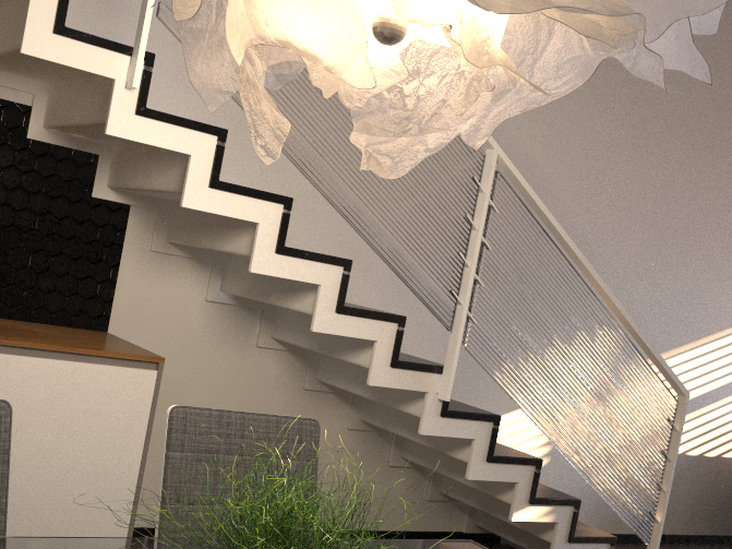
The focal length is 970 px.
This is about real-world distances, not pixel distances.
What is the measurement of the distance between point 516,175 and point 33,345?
76.2 inches

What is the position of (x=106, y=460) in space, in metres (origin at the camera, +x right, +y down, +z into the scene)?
(-0.92, 0.65, 3.35)

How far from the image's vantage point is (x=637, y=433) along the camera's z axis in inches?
176

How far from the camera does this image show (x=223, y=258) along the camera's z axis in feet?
13.7

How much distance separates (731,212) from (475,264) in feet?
10.2

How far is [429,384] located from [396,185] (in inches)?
32.0

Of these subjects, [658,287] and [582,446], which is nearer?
[582,446]

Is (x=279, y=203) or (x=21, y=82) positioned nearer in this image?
(x=279, y=203)

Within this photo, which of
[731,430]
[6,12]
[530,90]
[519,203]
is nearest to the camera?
[530,90]

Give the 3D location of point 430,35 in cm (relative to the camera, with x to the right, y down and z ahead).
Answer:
(10, -38, 155)

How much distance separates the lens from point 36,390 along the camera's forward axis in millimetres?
3186

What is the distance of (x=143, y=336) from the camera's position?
13.3 ft

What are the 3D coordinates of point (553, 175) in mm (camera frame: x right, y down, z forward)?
(1013, -536, 5312)

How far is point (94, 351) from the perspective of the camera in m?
3.29

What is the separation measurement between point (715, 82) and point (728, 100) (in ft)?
0.57

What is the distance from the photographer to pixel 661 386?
4525mm

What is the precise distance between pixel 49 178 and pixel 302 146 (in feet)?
3.64

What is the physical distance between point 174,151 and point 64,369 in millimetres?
839

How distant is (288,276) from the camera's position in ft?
11.1

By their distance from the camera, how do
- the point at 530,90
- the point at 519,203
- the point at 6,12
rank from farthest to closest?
1. the point at 519,203
2. the point at 6,12
3. the point at 530,90

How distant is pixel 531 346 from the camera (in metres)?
4.02

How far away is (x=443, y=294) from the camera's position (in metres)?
3.72
